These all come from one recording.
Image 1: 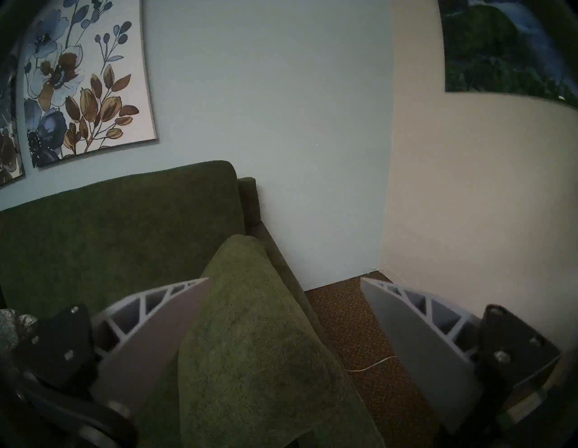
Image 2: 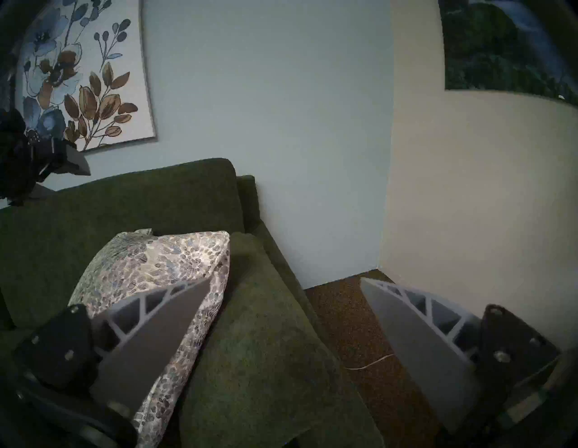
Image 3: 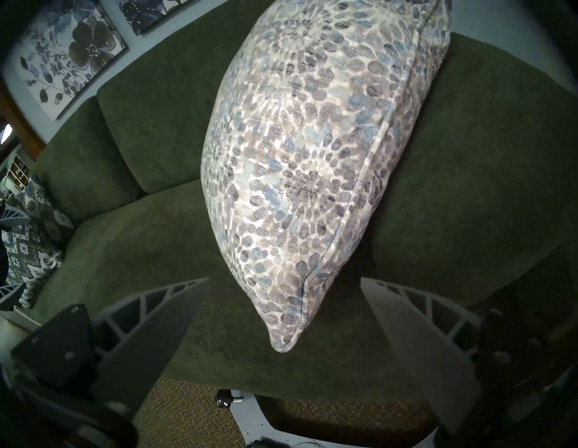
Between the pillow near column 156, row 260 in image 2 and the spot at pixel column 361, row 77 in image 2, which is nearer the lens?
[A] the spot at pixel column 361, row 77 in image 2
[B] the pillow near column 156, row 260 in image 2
[B] the pillow near column 156, row 260 in image 2
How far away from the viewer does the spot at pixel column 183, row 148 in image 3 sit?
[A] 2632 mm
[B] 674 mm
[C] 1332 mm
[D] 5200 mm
[B] 674 mm
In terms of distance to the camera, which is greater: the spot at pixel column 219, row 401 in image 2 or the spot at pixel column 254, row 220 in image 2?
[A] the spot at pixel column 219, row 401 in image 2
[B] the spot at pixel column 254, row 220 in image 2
[B] the spot at pixel column 254, row 220 in image 2
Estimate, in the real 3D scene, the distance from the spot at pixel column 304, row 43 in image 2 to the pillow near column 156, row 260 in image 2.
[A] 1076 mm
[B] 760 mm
[A] 1076 mm
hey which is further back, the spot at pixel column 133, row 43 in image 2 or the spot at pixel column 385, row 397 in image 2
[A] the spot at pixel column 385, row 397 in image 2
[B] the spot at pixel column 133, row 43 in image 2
[A] the spot at pixel column 385, row 397 in image 2
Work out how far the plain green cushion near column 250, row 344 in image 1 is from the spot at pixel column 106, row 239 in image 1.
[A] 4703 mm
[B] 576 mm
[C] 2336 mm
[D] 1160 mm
[B] 576 mm
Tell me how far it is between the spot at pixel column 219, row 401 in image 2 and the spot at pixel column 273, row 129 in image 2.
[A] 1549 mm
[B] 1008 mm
[B] 1008 mm
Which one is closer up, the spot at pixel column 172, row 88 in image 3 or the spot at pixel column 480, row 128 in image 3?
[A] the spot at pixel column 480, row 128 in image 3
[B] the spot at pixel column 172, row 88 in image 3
[A] the spot at pixel column 480, row 128 in image 3
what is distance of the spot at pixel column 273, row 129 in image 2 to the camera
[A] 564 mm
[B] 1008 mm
[B] 1008 mm
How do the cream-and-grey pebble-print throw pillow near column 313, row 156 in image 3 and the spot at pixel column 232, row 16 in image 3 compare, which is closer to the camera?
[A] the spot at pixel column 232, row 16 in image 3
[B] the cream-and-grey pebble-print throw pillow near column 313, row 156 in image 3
[B] the cream-and-grey pebble-print throw pillow near column 313, row 156 in image 3
